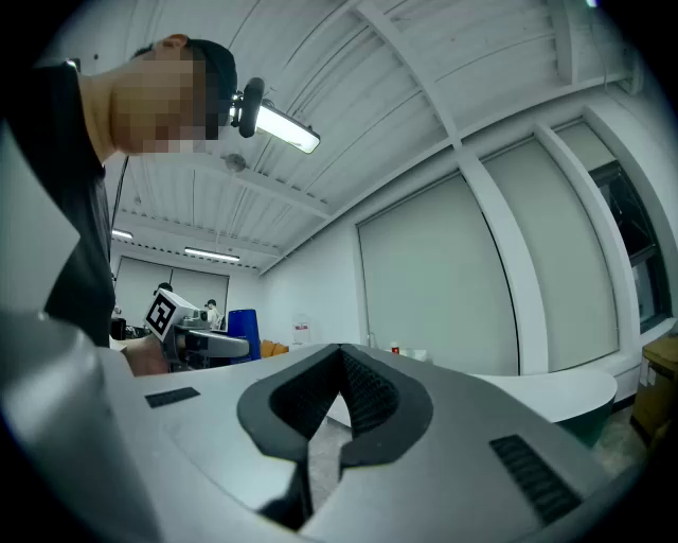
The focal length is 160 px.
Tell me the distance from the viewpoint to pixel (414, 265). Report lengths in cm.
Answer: About 166.7cm.
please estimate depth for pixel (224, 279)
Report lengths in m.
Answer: Pixel (224, 279) sits about 4.579m away.
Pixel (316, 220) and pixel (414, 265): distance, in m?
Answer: Roughly 1.827m.
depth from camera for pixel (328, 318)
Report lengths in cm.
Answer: It's about 231.0cm away.
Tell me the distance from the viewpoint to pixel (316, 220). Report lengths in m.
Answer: Maybe 2.725m.
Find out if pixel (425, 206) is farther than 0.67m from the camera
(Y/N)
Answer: Y
